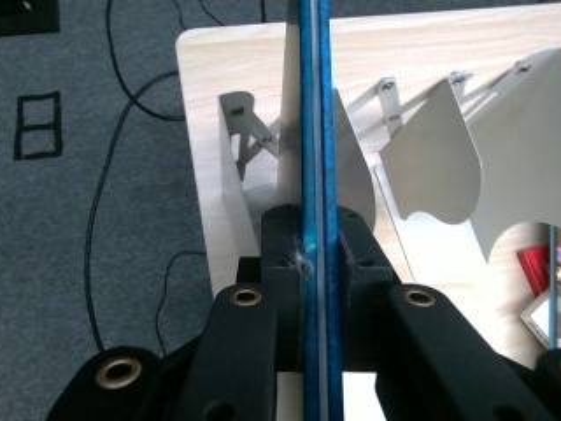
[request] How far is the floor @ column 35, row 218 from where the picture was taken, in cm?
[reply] The floor @ column 35, row 218 sits about 97.4 centimetres away.
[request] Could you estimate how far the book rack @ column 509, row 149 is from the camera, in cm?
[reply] About 34.4 centimetres.
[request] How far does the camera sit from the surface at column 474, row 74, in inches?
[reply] Depth: 18.8 inches.
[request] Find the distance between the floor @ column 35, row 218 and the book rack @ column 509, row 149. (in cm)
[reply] Around 105.4 centimetres, point to point.
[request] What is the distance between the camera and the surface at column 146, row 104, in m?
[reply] Roughly 1.107 metres.
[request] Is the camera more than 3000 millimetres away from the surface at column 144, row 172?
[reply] No.
